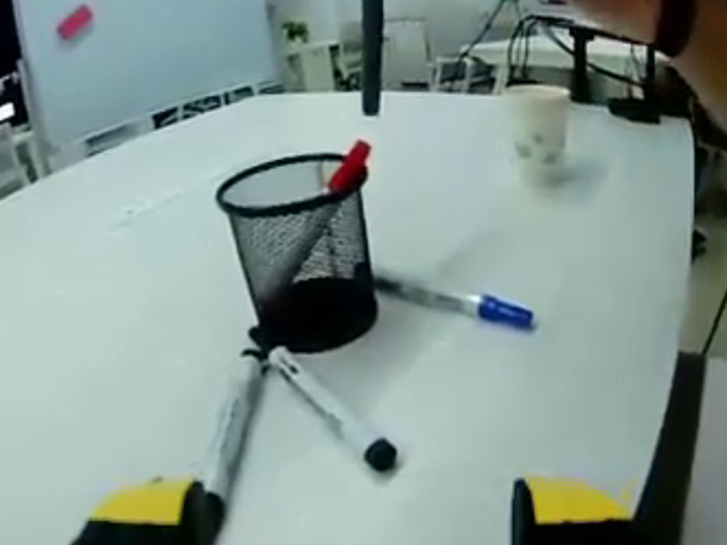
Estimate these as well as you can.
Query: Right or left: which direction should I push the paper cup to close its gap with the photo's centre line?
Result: left
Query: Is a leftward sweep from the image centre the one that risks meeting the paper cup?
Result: no
